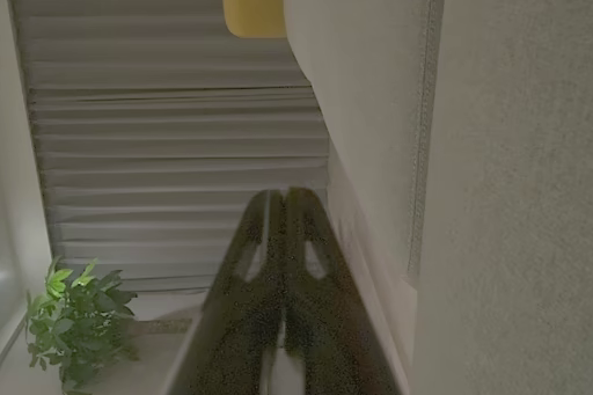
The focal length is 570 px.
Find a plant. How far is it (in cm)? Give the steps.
Location: (79, 314)
Opposite edges: (25, 333), (126, 331)
Apparent span = sqrt((126 - 25)^2 + (333 - 331)^2) = 101 px
Actual span: about 59.5 cm
Depth = focal length * actual span / apparent span = 570 * 59.5 / 101 = 335.8 cm
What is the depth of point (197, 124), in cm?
386.2
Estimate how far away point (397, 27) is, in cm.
59.8
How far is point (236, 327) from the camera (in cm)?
7.3
